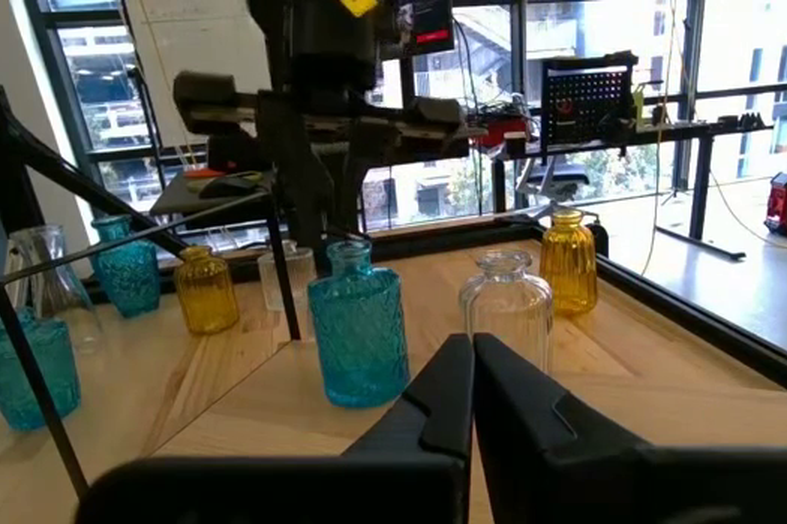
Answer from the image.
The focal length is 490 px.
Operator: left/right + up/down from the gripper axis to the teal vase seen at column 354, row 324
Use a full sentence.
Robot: To center the teal vase seen at column 354, row 324 on the tool axis, the gripper moves 6 centimeters left and 9 centimeters down.
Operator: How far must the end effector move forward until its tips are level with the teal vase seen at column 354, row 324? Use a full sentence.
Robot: Along where the gripper points, the separation between its tips and the teal vase seen at column 354, row 324 is 19 centimeters.
